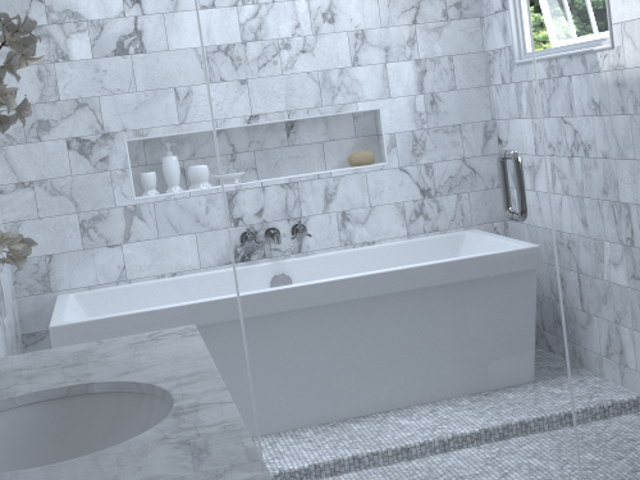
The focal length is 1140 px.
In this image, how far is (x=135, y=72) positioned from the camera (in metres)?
7.01

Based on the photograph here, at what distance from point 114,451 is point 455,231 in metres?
5.28

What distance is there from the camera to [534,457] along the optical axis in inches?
211

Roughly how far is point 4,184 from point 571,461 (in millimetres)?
3708

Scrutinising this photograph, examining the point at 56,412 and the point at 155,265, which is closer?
the point at 56,412

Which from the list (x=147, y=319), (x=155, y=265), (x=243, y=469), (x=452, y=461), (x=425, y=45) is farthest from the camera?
(x=425, y=45)

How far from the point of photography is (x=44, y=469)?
1658mm

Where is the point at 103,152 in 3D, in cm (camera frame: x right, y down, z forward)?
(-128, -52, 688)

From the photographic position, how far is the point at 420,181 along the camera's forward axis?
6878mm

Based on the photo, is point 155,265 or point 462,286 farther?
point 155,265

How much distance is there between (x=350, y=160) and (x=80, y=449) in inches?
192

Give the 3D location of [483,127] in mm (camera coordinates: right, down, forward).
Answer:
(1026, -709, 7079)

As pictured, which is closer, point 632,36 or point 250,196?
point 632,36

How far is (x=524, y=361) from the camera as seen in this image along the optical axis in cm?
607

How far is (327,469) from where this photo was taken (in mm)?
5347

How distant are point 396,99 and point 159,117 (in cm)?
144

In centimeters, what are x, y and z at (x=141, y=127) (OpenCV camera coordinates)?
(-106, -67, 690)

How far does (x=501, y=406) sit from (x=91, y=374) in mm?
3802

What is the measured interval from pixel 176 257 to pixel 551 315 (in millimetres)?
2202

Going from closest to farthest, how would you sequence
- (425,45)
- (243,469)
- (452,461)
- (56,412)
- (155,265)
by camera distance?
(243,469) → (56,412) → (452,461) → (155,265) → (425,45)

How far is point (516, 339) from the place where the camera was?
6.06m

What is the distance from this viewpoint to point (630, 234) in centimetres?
594

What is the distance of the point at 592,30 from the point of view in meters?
6.73
